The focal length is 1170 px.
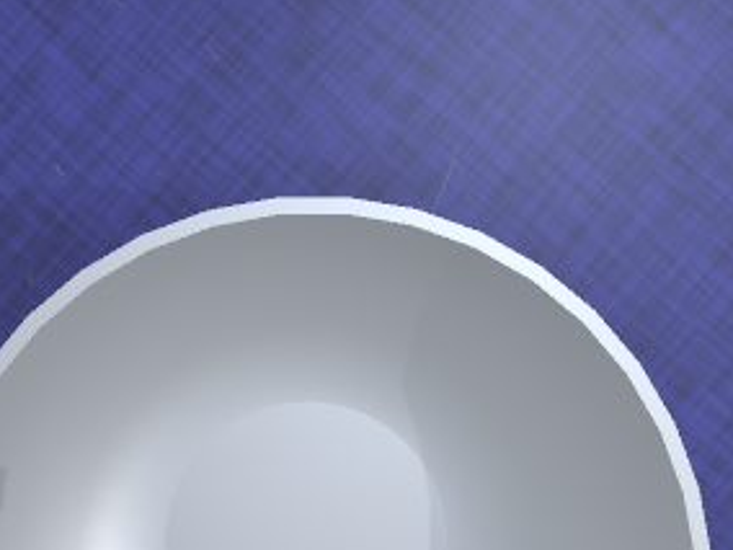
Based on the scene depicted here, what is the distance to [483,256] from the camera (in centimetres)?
21.5

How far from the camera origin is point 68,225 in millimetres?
248

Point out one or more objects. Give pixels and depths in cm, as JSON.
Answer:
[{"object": "bowl", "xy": [305, 538], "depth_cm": 25.1}]

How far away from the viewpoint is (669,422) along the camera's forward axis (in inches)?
8.58

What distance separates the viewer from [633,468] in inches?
8.98
